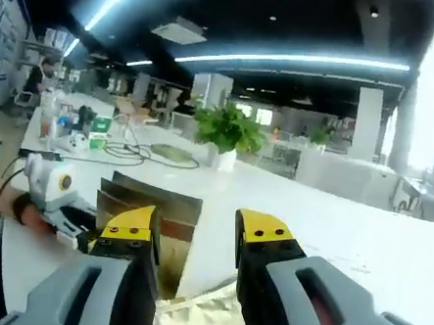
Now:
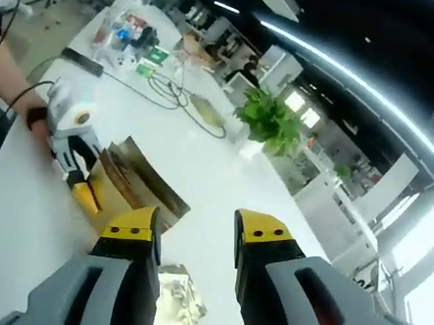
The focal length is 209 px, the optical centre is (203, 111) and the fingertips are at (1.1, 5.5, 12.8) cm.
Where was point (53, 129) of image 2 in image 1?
[43, 205]
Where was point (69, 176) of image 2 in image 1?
[78, 240]
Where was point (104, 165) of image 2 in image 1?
[104, 208]
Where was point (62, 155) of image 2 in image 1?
[62, 224]
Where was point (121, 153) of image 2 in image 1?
[114, 186]
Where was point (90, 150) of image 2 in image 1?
[86, 213]
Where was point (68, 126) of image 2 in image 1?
[55, 195]
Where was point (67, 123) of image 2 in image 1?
[53, 191]
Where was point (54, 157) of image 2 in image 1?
[55, 230]
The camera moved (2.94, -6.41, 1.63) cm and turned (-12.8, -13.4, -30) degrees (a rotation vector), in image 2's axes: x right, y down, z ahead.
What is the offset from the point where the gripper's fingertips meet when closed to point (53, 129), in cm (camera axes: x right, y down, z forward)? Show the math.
Same point in image 1: (43, 205)
Lens distortion: too large to triangulate
Depth ≈ 25.0 cm
Right of the camera ≈ -22.4 cm
Down from the camera ≈ 2.7 cm
From the fingertips = (right, down, depth) - fingertips = (-22.4, 2.7, 25.0) - (1.1, 5.5, 12.8) = (-23.5, -2.8, 12.2) cm
If I closed now, would that point be between the fingertips? no
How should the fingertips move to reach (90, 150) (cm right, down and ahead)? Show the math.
Same point in image 1: (86, 213)
Lens distortion: large, but it mostly cancels out here
Corrected for the turn = (86, 213) rotated by (12.8, 13.4, 30) degrees = (128, 106)
Parallax in y = 106 - 150 = -44 px
Pixels from centre = 106 - 111 = -5 px
Depth = (focal length * move down - pixels from centre * move ahead) / parallax = (209 * (-6.41) - (-5) * 1.63) / (-44) = (-1339.69 - (-8.15)) / (-44) = -1331.54 / (-44) = 30.3 cm
Right of the camera ≈ -18.7 cm
Down from the camera ≈ 6.4 cm
From the fingertips = (right, down, depth) - fingertips = (-18.7, 6.4, 30.3) - (1.1, 5.5, 12.8) = (-19.8, 0.9, 17.5) cm
If I closed now, would that point be between the fingertips? no
